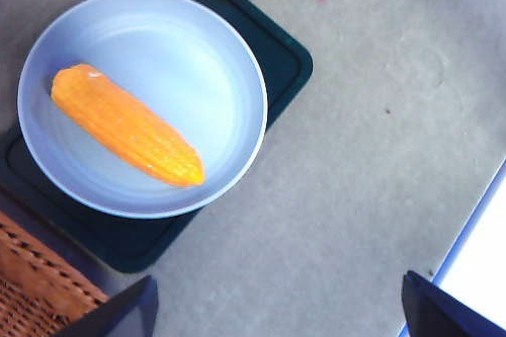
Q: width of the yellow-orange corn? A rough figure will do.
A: roughly 5 centimetres
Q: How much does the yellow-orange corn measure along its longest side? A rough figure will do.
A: roughly 14 centimetres
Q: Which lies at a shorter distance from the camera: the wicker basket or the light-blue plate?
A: the wicker basket
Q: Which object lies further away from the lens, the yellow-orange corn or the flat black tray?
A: the flat black tray
